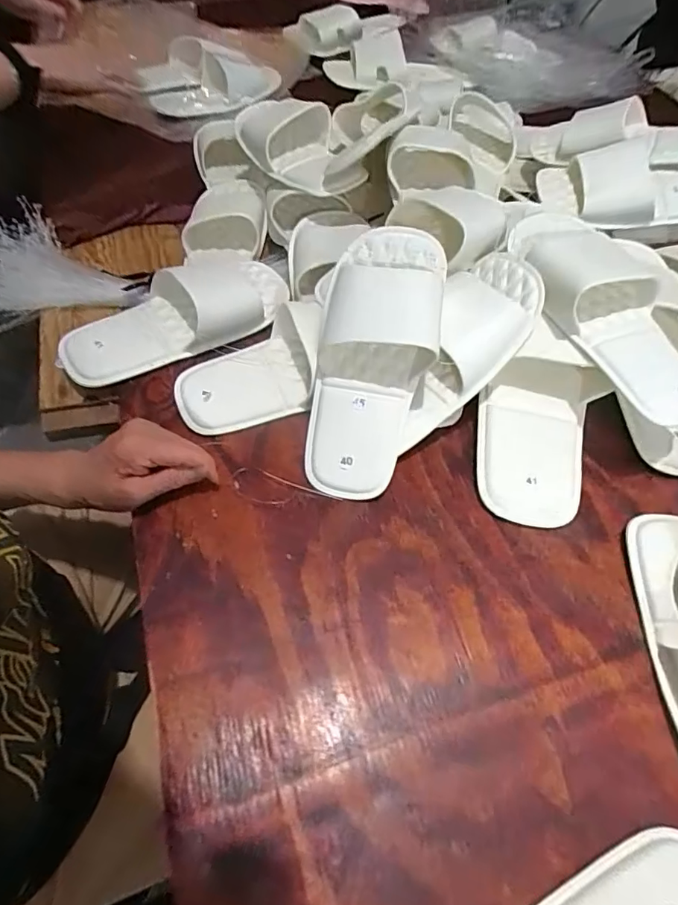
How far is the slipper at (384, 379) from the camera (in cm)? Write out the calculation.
Edge pixels: (394, 226), (358, 500)
True span across the view ~ 23.7 cm
Span in the image = sqrt((394 - 358)**2 + (500 - 226)**2) = 276 px
Focal length ~ 500 px
Distance from the camera = focal length * true span / span in the image = 500 * 23.7 / 276 = 42.9 cm
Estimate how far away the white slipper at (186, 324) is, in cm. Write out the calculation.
Edge pixels: (57, 355), (281, 276)
True span across the view ~ 24.1 cm
Span in the image = sqrt((281 - 57)**2 + (355 - 276)**2) = 238 px
Distance from the camera = focal length * true span / span in the image = 500 * 24.1 / 238 = 50.6 cm
